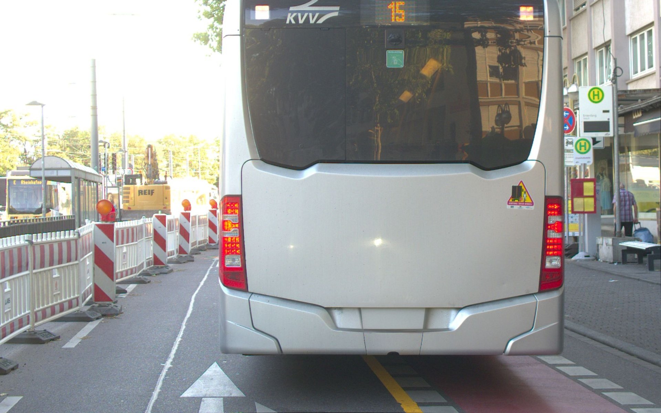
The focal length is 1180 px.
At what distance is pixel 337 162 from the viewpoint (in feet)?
27.1

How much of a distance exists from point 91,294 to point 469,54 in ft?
26.0

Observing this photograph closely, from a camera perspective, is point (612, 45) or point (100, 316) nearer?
point (100, 316)

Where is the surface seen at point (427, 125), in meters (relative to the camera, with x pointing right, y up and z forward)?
(0.69, 0.53, 8.19)

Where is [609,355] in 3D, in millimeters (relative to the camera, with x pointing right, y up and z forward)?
(2756, -1494, 11569)

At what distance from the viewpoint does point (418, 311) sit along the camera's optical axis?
820 cm

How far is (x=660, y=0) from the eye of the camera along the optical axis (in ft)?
108

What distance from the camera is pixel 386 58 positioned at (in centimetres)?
819

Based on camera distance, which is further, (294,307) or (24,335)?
(24,335)

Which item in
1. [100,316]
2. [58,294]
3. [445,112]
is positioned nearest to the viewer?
[445,112]

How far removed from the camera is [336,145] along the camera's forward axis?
8189 millimetres

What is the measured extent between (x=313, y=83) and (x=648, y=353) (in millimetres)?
5083

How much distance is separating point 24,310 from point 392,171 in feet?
16.6

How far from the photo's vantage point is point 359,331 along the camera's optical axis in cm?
824

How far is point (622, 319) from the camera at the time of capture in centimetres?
1440

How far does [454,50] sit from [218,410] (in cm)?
301

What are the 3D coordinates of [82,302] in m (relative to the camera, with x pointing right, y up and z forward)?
(-2.96, -1.20, 14.21)

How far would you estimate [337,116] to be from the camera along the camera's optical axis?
26.7 ft

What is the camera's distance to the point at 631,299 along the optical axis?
16882 mm

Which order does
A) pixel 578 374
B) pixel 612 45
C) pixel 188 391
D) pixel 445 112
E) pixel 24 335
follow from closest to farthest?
pixel 445 112 < pixel 188 391 < pixel 578 374 < pixel 24 335 < pixel 612 45

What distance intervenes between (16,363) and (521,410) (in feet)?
14.5

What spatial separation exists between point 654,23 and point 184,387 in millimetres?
27036

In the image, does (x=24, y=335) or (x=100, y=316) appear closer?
(x=24, y=335)
